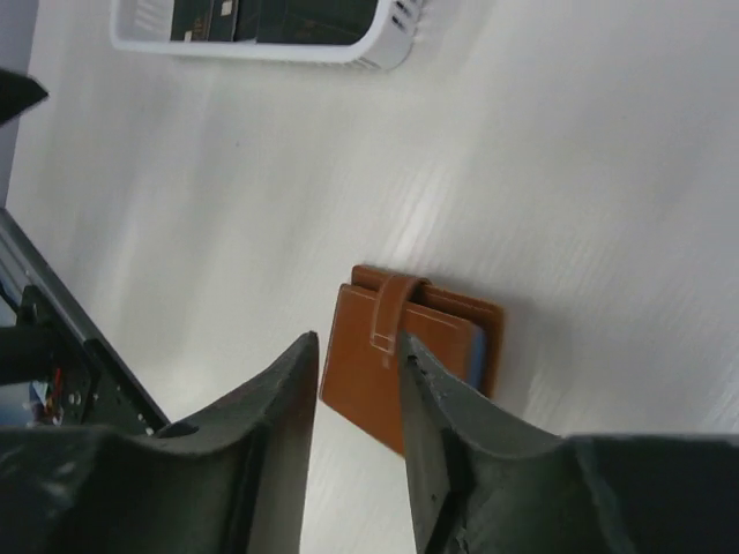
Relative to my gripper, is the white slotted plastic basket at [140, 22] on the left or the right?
Should be left.
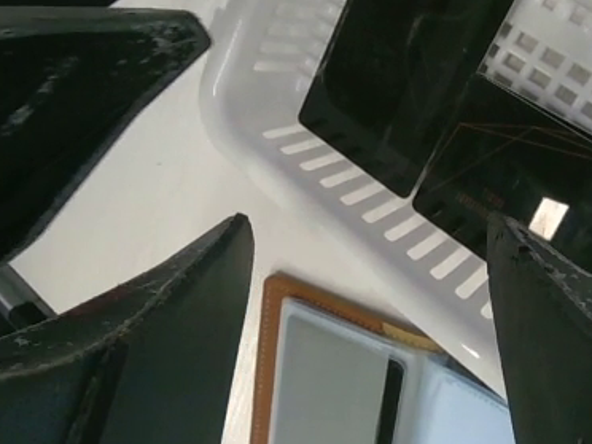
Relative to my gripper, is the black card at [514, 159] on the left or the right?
Should be right.
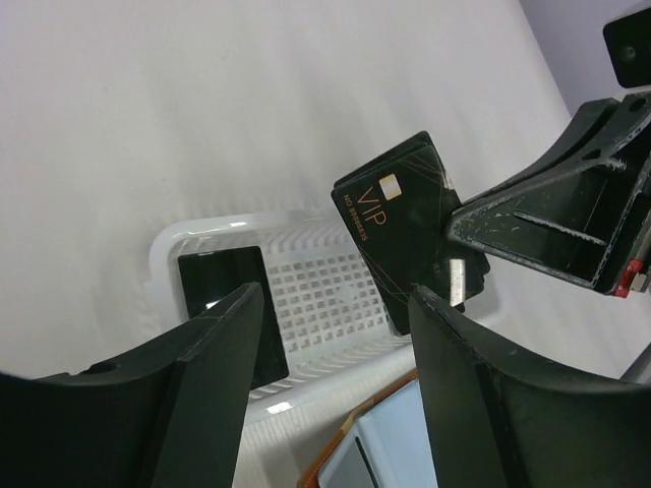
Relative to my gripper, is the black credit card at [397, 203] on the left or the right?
Should be right.
